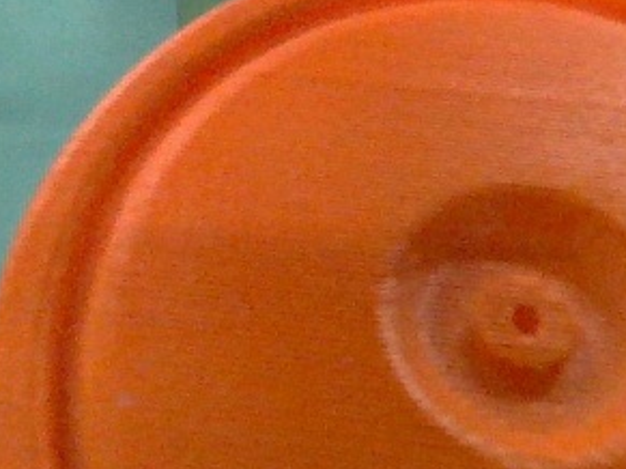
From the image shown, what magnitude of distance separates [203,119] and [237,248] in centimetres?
1.3

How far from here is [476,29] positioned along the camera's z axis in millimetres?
84

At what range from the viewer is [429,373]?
7.3cm

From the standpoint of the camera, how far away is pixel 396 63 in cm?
8.3

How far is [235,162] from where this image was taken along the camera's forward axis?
0.079 meters

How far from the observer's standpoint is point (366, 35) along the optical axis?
84mm

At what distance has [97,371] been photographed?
75 millimetres

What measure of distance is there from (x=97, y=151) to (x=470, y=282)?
36mm

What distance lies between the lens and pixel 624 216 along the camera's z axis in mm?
76

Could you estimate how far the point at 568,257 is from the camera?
79 millimetres

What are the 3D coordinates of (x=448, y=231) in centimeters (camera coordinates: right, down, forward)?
(1.2, 0.0, 7.8)

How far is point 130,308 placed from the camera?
0.249 ft

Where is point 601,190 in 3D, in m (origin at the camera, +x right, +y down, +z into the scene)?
(0.025, -0.004, 0.077)

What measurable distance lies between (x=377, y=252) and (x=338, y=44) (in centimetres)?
2.2

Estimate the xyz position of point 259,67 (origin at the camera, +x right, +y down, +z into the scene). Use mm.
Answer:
(-5, -16, 83)

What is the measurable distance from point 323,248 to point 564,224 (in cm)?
2.2
